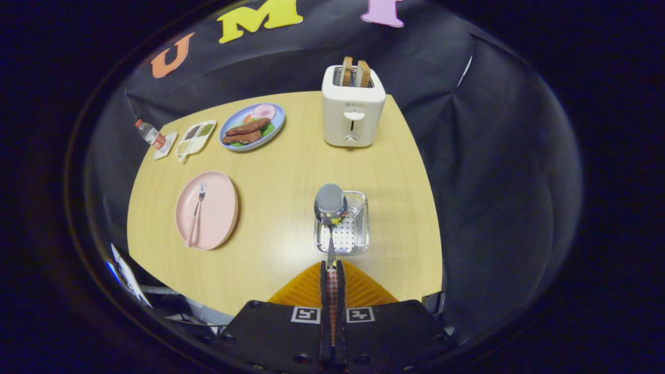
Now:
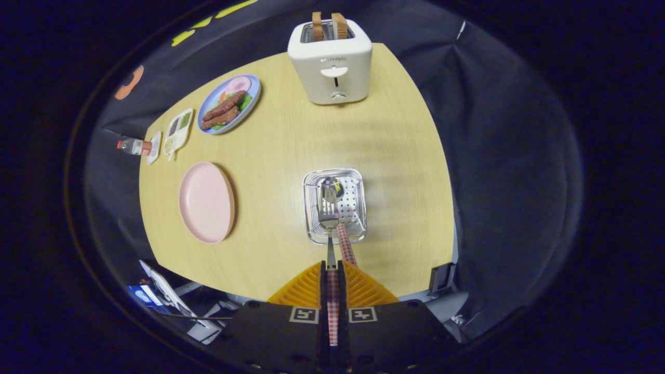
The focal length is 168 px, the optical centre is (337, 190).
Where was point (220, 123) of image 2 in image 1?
[242, 141]
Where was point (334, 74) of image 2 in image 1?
[353, 117]
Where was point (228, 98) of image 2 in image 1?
[253, 121]
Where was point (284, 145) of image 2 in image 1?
[296, 175]
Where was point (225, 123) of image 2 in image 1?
[246, 143]
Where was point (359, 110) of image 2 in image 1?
[365, 155]
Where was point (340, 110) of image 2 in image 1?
[349, 153]
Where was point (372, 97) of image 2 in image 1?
[376, 145]
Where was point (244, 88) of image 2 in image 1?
[269, 116]
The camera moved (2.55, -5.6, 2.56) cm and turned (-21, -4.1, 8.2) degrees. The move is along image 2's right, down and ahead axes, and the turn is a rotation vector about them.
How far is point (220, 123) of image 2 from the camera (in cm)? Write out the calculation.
Match in image 1: (242, 141)
Lens distortion: too large to triangulate
Estimated depth ≈ 29.2 cm
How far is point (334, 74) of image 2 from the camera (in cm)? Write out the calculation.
Match in image 1: (353, 117)
Lens distortion: too large to triangulate
Estimated depth ≈ 18.4 cm
